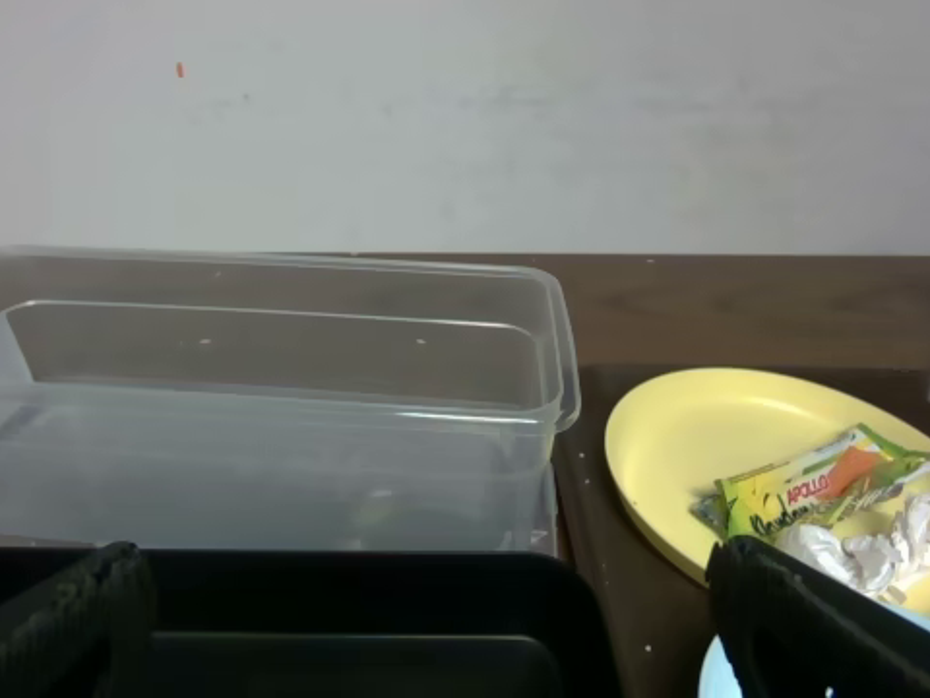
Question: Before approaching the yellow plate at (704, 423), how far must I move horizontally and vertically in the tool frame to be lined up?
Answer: 16.8 cm right / 13.5 cm down.

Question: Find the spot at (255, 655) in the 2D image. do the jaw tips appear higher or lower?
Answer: Higher.

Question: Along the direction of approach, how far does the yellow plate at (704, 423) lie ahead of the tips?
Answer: 25.1 cm.

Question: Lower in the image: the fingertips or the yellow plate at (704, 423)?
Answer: The fingertips.

